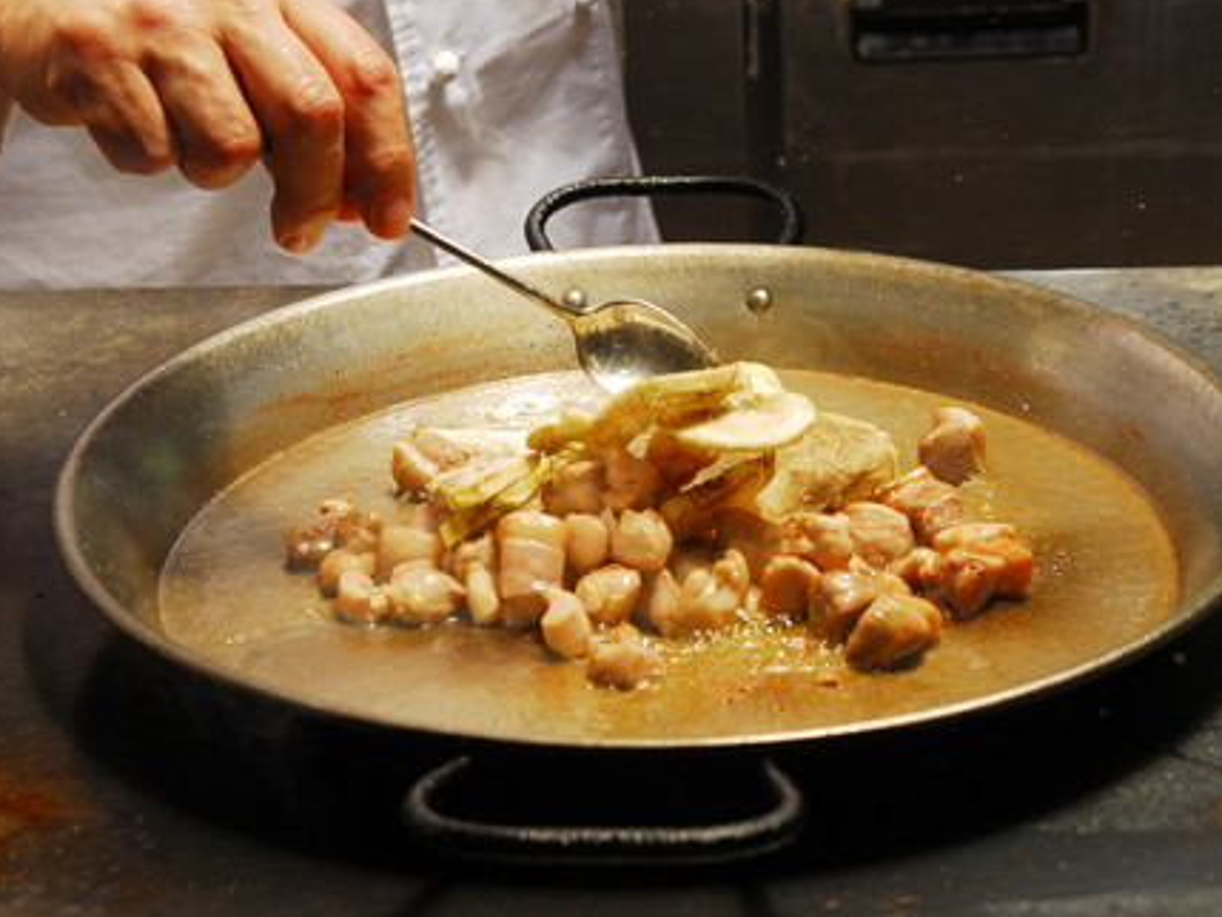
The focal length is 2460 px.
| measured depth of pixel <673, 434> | 786 mm |
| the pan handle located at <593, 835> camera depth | 604 mm |
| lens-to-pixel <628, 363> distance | 871 mm |
